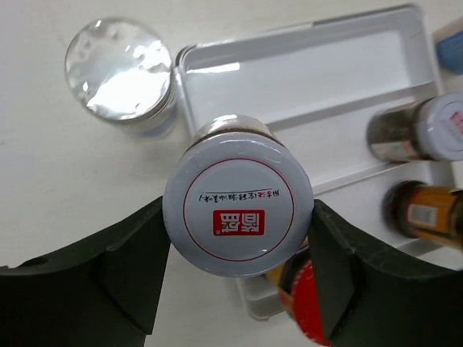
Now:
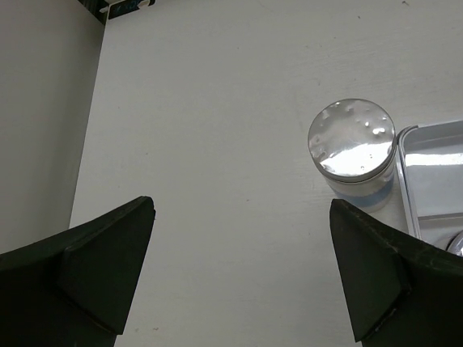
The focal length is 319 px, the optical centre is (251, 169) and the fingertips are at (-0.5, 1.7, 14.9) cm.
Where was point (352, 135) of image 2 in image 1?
[121, 67]
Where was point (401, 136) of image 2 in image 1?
[181, 56]
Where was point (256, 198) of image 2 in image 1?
[14, 139]
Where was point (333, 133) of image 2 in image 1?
[97, 64]
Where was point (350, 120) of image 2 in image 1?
[116, 47]
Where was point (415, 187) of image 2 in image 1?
[198, 109]
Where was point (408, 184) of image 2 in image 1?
[191, 106]
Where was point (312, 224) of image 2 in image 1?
[96, 160]
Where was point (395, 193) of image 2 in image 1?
[180, 118]
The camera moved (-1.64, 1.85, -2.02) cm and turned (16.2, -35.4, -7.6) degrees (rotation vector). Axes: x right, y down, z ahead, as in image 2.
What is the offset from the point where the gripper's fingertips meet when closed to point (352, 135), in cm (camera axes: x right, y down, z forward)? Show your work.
In image 1: (121, 67)
Lens distortion: small
With the camera's turn undone = (121, 67) rotated by (-16.2, 35.4, 7.6) degrees = (335, 163)
Disparity in y = 163 − 135 = 28 px
Pixels from centre = 163 − 169 = -6 px
Depth = (focal length × move down − pixels from centre × move ahead) ÷ disparity = (319 × 1.85 − (-6) × (-2.02)) ÷ 28 = (590.15 − 12.12) ÷ 28 = 578.03 ÷ 28 = 20.6 cm
Right of the camera = (x − centre x) × depth ÷ focal length = (352 − 251) × 20.6 ÷ 319 = 6.5 cm
Down from the camera = (y − centre y) × depth ÷ focal length = (135 − 169) × 20.6 ÷ 319 = -2.2 cm
Offset = (right, down, depth) − fingertips = (6.5, -2.2, 20.6) − (-0.5, 1.7, 14.9) = (7.0, -3.9, 5.7) cm
If I closed now, would that point be between the fingertips? no
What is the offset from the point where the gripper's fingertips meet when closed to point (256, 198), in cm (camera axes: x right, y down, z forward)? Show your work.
In image 1: (14, 139)
Lens distortion: small
With the camera's turn undone = (14, 139) rotated by (-16.2, 35.4, 7.6) degrees = (243, 216)
Disparity in y = 216 − 198 = 18 px
Pixels from centre = 216 − 169 = 47 px
Depth = (focal length × move down − pixels from centre × move ahead) ÷ disparity = (319 × 1.85 − 47 × (-2.02)) ÷ 18 = (590.15 − (-94.94)) ÷ 18 = 685.09 ÷ 18 = 38.1 cm
Right of the camera = (x − centre x) × depth ÷ focal length = (256 − 251) × 38.1 ÷ 319 = 0.6 cm
Down from the camera = (y − centre y) × depth ÷ focal length = (198 − 169) × 38.1 ÷ 319 = 3.5 cm
Offset = (right, down, depth) − fingertips = (0.6, 3.5, 38.1) − (-0.5, 1.7, 14.9) = (1.1, 1.8, 23.2) cm
If I closed now, would that point be between the fingertips? no
